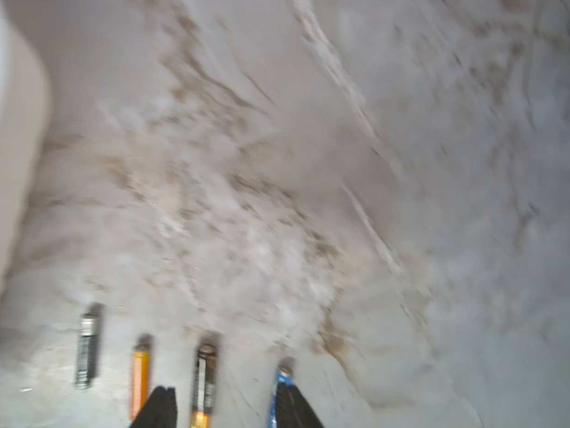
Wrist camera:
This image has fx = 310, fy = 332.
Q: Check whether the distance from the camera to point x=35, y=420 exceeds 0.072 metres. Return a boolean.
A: True
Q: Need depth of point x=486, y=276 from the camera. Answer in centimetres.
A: 24.3 centimetres
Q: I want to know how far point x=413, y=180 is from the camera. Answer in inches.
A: 8.9 inches
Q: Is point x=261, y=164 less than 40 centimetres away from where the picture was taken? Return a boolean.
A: True
